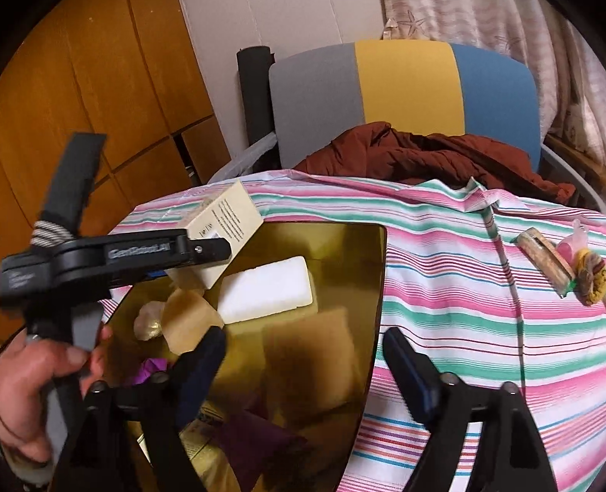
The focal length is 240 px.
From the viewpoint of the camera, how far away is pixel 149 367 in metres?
0.161

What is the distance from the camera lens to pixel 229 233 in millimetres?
209

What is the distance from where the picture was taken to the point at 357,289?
22.3 centimetres

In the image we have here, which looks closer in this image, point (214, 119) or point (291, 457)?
point (291, 457)

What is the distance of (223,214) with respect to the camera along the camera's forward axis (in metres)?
0.205

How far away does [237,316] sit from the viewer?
214 mm

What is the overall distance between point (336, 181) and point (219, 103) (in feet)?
3.971

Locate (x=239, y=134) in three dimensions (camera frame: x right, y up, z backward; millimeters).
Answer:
(-381, 680, -1291)

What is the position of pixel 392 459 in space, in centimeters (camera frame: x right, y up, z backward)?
(6.0, -13.9, -10.0)

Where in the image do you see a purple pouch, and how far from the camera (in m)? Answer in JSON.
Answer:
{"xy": [258, 438], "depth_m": 0.111}

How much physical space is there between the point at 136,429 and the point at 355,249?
11.70 inches

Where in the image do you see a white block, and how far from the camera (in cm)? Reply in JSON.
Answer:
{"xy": [266, 295], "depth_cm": 21.8}

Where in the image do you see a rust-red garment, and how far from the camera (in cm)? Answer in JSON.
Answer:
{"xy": [421, 152], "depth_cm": 41.2}

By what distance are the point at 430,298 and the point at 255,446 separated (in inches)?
7.51

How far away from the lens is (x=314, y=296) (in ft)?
0.749

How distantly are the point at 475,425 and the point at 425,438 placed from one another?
4.2 cm

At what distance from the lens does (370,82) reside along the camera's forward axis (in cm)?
68.5

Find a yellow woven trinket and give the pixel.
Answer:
[591,279]

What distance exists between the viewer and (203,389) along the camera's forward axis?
0.073 m

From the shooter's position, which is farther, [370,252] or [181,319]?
[370,252]

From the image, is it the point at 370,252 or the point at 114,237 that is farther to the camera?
the point at 370,252
